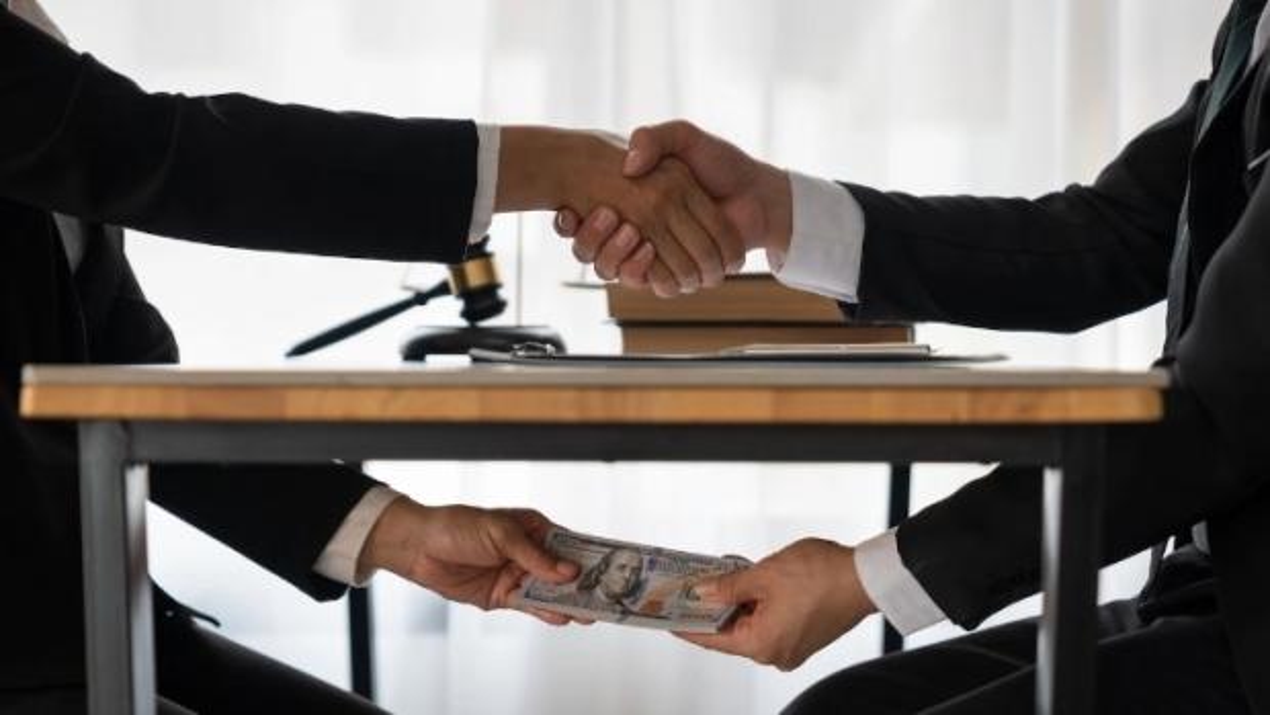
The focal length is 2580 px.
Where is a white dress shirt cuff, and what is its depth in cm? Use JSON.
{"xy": [822, 240], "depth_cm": 196.9}
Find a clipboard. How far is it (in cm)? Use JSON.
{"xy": [740, 355], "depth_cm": 144.3}
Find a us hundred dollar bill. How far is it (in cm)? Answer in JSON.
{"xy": [631, 584], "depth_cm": 160.4}
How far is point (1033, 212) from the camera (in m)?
2.042
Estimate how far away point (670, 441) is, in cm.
127.0
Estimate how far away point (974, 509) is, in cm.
148.7
